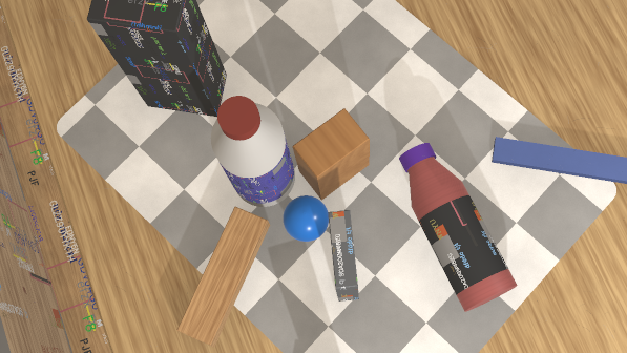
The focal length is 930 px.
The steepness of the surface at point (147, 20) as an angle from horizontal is 1°.
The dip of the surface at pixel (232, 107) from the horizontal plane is 0°.
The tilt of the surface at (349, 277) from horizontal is 0°.
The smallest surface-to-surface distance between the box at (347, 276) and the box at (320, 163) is 0.030 m.
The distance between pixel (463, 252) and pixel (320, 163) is 0.138 m.
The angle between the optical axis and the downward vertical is 15°.
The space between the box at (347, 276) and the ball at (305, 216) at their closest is 0.003 m.
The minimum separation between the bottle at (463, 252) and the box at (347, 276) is 0.054 m.
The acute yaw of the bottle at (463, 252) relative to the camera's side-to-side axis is 65°.
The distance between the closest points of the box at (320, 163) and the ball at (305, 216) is 0.004 m.
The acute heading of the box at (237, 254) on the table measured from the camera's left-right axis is 66°.
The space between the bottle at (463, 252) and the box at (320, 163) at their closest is 0.026 m.
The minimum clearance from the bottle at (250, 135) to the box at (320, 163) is 0.004 m.
